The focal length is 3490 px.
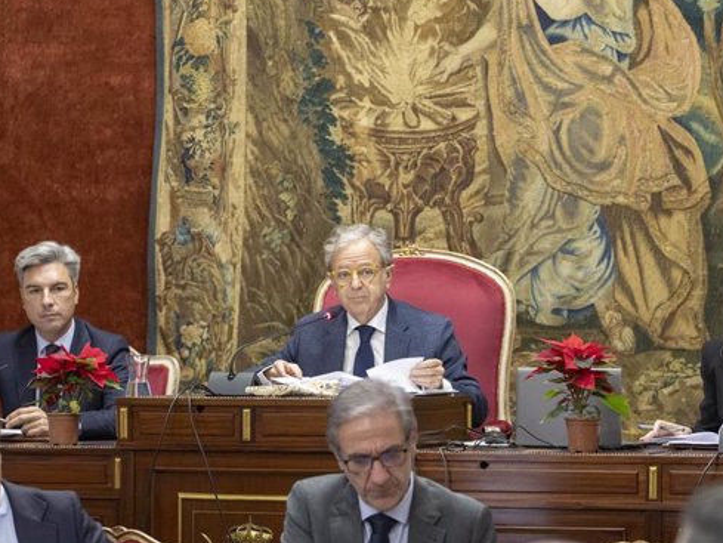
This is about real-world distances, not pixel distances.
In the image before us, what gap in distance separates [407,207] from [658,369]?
1.40 metres

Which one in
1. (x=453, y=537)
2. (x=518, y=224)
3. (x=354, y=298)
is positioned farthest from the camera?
(x=518, y=224)

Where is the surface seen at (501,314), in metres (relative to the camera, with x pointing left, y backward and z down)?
(-0.56, -13.83, 0.17)

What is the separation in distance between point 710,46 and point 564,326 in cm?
139

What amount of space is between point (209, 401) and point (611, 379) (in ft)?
4.37

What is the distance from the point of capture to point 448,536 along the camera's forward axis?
842cm

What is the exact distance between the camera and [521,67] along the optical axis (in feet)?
50.8

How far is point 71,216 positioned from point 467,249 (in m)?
2.03

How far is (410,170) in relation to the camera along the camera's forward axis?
15.6 meters

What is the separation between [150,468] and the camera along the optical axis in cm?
1126

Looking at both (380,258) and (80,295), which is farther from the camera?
(80,295)

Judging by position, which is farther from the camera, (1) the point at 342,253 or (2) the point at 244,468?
(1) the point at 342,253

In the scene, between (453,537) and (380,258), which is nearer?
(453,537)

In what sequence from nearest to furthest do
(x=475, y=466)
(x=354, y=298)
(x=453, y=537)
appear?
1. (x=453, y=537)
2. (x=475, y=466)
3. (x=354, y=298)

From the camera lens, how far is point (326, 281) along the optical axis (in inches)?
561

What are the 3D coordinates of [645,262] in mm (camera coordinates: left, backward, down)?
(-1235, -15196, -39)

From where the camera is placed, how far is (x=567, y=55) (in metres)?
15.4

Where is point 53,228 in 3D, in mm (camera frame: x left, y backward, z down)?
(1448, -16448, -202)

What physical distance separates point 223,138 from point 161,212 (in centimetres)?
51

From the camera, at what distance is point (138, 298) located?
53.1 feet

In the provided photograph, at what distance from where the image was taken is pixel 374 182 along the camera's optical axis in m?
15.7

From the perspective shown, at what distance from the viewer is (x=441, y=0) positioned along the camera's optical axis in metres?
15.6

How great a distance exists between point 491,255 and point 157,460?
14.8 ft
